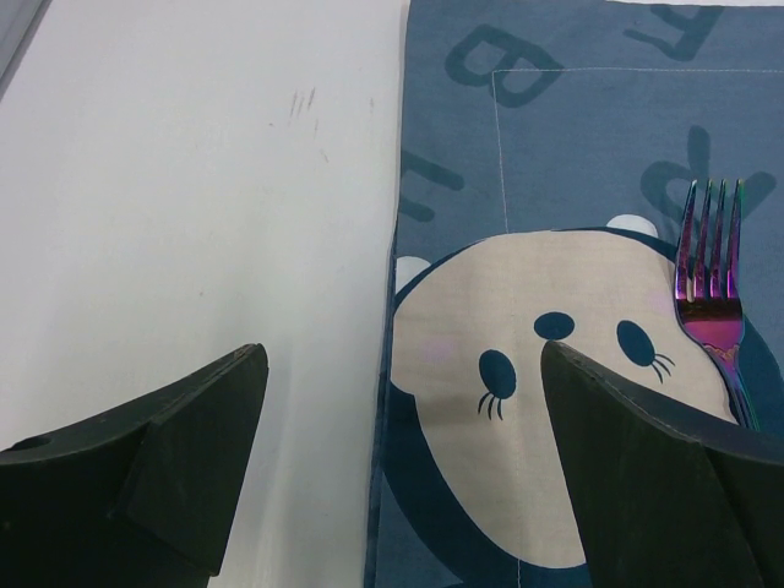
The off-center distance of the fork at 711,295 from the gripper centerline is 5.0 in to the right.
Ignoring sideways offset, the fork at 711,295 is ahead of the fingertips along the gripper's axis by 1.8 in.
